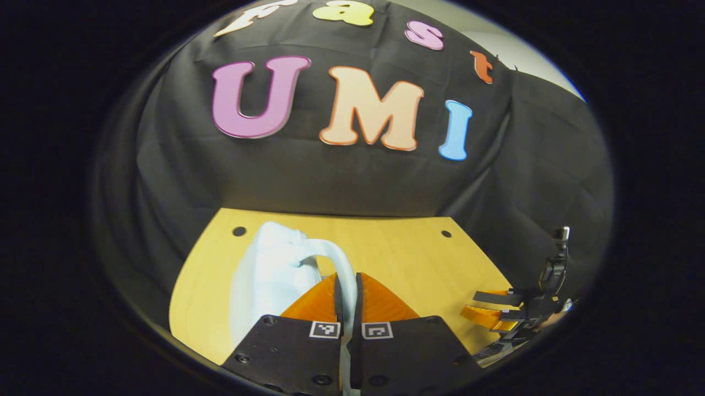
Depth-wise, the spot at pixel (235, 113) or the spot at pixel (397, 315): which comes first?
the spot at pixel (397, 315)
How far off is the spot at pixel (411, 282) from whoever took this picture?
around 45.8 cm
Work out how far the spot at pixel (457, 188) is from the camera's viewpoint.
around 71.8 cm
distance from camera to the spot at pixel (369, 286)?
around 11.4 cm
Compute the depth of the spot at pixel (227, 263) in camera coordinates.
around 38.5 cm
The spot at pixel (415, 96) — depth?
around 44.3 cm
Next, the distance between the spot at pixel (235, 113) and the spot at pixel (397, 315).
around 60.8 cm
